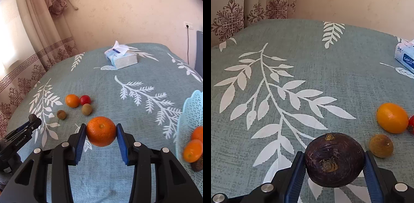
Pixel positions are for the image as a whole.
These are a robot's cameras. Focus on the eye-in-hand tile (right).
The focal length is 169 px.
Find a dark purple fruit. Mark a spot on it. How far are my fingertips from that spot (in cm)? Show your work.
Where the fingertips would meet: at (333, 156), depth ≈ 13.1 cm
Dark purple fruit: at (335, 160), depth ≈ 10.6 cm
Ahead = object depth - fingertip depth = 10.6 - 13.1 = -2.5 cm
Right of the fingertips ≈ 0.1 cm
Down from the fingertips ≈ -0.3 cm
Total distance = √(ahead² + right² + down²) = √((-2.5)² + 0.1² + (-0.3)²) = 2.5 cm
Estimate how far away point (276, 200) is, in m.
0.071
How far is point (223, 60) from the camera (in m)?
0.261
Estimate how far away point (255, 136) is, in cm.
17.1
